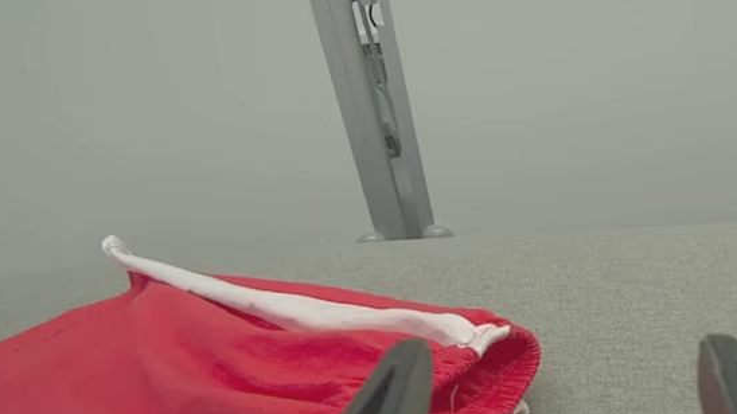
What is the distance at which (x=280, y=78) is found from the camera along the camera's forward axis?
30.51 inches

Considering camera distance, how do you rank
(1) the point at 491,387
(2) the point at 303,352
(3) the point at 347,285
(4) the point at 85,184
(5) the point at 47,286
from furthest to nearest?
(4) the point at 85,184 > (5) the point at 47,286 > (3) the point at 347,285 > (2) the point at 303,352 > (1) the point at 491,387

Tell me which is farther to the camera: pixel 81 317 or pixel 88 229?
pixel 88 229

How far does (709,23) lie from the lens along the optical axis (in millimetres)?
610

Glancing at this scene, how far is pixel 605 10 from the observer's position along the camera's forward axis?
64.1cm

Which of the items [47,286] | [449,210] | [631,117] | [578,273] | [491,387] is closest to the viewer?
[491,387]

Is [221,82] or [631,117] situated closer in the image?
[631,117]

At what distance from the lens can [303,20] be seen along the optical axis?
743 mm

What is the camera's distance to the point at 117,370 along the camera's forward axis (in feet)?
1.108

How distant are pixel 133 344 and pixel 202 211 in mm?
544

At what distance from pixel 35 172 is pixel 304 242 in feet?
1.053

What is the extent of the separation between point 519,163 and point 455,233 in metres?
0.125

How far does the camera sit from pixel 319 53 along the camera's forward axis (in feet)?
2.467

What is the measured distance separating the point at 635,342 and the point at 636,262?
96 mm

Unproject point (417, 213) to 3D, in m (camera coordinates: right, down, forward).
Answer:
(0.057, 0.007, 0.812)

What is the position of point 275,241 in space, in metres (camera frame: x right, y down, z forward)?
(-0.109, 0.044, 0.868)

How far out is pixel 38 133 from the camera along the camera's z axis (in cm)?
89.2

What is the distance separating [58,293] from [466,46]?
0.424m

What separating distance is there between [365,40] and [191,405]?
0.540 m

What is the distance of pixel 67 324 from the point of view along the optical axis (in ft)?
1.365

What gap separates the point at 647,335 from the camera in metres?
0.314

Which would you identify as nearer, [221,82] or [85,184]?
[221,82]

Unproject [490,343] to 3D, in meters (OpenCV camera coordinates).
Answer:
(0.048, 0.056, 0.268)
